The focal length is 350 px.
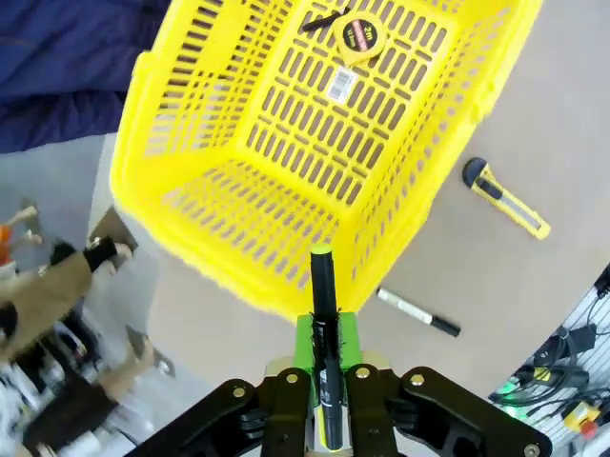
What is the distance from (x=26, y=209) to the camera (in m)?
2.00

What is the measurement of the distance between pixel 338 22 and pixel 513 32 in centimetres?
22.5

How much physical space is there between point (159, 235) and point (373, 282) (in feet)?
0.63

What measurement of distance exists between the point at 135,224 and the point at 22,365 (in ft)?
4.78

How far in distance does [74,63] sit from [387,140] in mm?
412

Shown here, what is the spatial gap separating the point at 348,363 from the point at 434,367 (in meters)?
0.45

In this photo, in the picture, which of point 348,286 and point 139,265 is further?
point 139,265

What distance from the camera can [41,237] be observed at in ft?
6.94

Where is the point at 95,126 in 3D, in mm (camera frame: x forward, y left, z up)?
(515, 367, 186)

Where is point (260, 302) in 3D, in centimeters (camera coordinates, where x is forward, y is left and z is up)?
(28.9, 3.6, -6.1)

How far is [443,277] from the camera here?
0.43 meters

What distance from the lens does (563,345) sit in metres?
0.52

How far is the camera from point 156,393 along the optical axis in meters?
2.21

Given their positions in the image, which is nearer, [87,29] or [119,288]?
[87,29]

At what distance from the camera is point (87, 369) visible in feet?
7.13

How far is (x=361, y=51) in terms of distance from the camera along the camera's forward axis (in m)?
0.34

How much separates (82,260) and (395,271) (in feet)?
5.60

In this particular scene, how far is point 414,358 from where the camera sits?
0.49 m

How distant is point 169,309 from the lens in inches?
23.86

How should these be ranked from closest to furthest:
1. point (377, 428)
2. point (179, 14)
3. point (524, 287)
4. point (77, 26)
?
point (377, 428)
point (179, 14)
point (77, 26)
point (524, 287)

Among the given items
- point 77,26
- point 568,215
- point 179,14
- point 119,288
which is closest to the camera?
point 179,14

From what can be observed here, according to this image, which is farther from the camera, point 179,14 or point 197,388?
point 197,388

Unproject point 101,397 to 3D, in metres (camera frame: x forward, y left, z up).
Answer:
(1.463, 1.073, -0.886)
